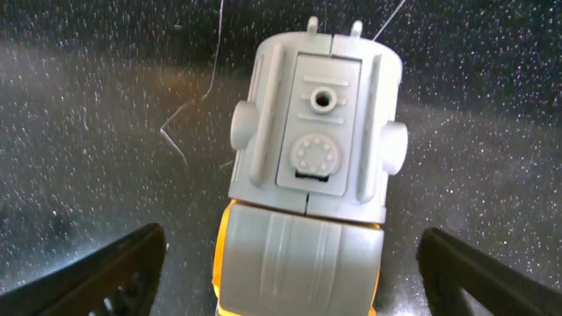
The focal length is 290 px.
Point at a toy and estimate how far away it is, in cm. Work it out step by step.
Location: (319, 140)
Opposite edges: (235, 161), (387, 180)
Size in pixels = √((387 − 235)² + (180 − 161)²) = 153 px
Actual size ≈ 4.0 cm
Distance from the camera = focal length × actual size ÷ size in pixels = 290 × 4.0 ÷ 153 = 7.6 cm
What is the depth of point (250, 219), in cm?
7.2
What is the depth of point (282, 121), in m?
0.075
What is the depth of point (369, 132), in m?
0.071
